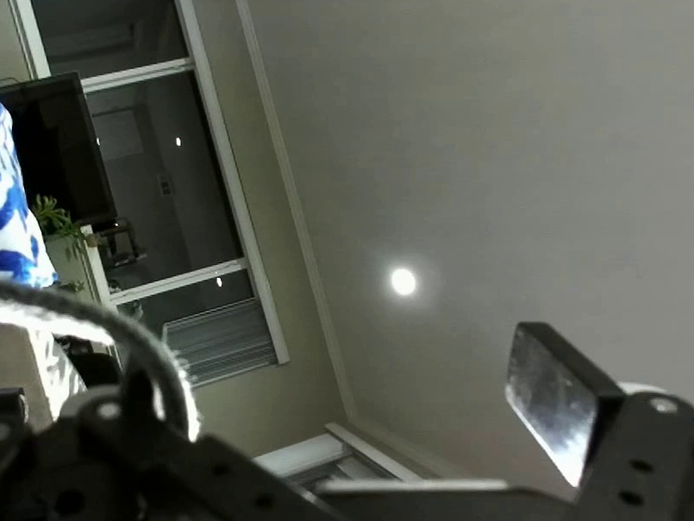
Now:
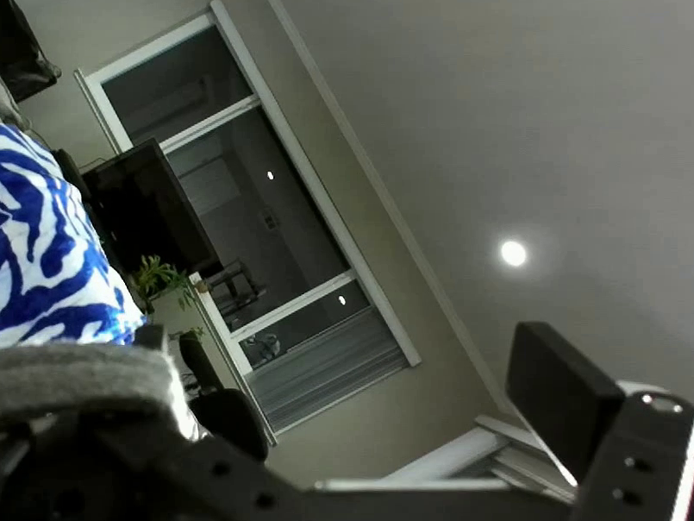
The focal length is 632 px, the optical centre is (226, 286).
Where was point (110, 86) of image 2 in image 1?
[40, 2]
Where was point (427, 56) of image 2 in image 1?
[373, 73]
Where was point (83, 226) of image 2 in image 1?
[10, 159]
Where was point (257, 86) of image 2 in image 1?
[195, 51]
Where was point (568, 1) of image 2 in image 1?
[523, 64]
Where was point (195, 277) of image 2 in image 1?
[87, 229]
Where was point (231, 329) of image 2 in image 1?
[111, 290]
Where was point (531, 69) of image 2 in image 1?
[469, 116]
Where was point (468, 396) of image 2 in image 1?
[323, 402]
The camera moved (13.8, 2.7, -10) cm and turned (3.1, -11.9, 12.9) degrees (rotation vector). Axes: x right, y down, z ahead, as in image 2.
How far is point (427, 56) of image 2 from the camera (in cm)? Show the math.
In image 1: (373, 73)
Lens distortion: small
Corrected for the turn = (373, 73) rotated by (-3.1, 11.9, -12.9) degrees = (463, 54)
Disparity in x = 463 - 427 = 36 px
Pixels from centre = 463 - 226 = 237 px
Depth = (focal length * move right - pixels from centre * move ahead) / disparity = (632 * 13.8 - 237 * (-10)) / 36 = (8721.6 - (-2370)) / 36 = 11091.6 / 36 = 308.1 cm
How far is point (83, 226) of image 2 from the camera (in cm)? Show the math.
In image 1: (10, 159)
Lens distortion: small
Corrected for the turn = (10, 159) rotated by (-3.1, 11.9, -12.9) degrees = (131, 234)
Disparity in x = 131 - 83 = 48 px
Pixels from centre = 131 - 226 = -95 px
Depth = (focal length * move right - pixels from centre * move ahead) / disparity = (632 * 13.8 - (-95) * (-10)) / 48 = (8721.6 - 950) / 48 = 7771.6 / 48 = 161.9 cm
